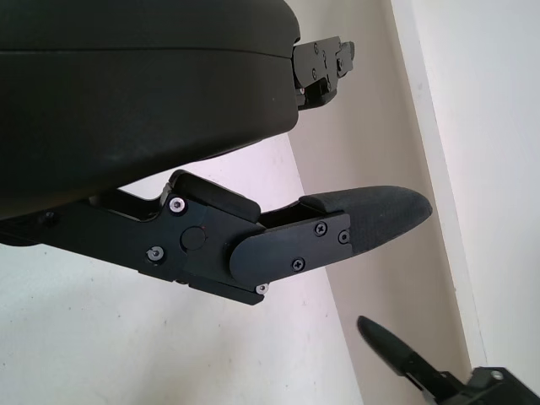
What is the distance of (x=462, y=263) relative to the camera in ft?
1.401

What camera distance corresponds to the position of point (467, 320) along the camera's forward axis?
438 millimetres

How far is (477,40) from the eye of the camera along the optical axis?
420 millimetres

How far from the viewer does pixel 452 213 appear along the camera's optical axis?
16.56 inches

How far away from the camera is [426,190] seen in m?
0.430

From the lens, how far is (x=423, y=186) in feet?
1.413

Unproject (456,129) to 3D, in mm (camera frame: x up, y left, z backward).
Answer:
(93, -249, -438)

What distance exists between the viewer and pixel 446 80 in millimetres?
430

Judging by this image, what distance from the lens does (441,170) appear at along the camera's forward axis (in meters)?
0.417

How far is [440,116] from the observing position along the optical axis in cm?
43.8

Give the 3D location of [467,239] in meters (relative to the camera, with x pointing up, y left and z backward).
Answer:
(-0.055, -0.276, -0.457)
